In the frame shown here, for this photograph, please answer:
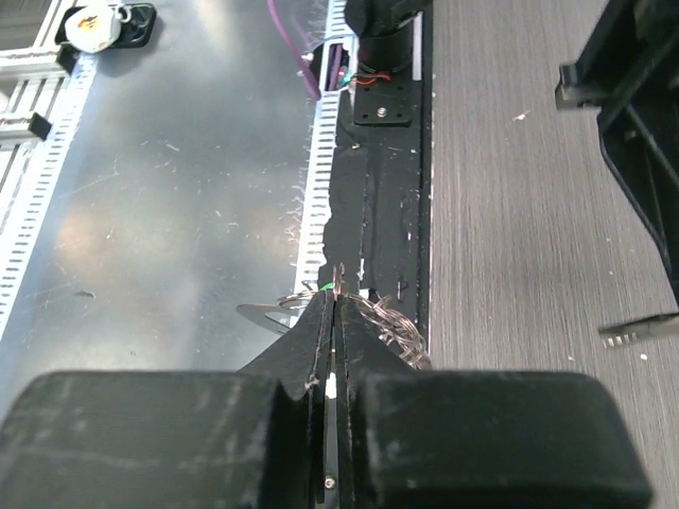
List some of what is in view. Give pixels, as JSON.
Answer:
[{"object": "keyring", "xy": [395, 321]}, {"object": "thin silver key", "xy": [637, 332]}]

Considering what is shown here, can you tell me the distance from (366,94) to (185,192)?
0.816ft

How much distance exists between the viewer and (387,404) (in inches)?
1.30

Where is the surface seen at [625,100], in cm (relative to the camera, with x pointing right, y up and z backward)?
(10.2, 5.5, -14.7)

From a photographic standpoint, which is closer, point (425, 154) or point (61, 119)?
point (425, 154)

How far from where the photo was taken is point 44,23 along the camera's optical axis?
0.65 meters

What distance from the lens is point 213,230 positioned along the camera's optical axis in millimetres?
475

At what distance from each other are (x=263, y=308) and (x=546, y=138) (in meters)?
0.36

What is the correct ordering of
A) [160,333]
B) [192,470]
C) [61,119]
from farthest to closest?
[61,119], [160,333], [192,470]

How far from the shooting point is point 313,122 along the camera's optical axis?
0.51 metres

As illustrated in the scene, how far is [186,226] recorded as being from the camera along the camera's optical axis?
18.97 inches

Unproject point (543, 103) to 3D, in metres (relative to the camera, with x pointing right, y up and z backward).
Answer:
(0.231, 0.172, -0.470)

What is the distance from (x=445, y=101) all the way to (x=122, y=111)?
0.43m

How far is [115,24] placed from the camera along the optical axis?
582 millimetres

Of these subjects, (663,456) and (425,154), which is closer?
(663,456)

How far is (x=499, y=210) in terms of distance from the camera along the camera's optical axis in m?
0.43

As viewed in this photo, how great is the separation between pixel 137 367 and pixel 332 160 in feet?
1.01

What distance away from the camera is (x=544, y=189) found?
434 mm
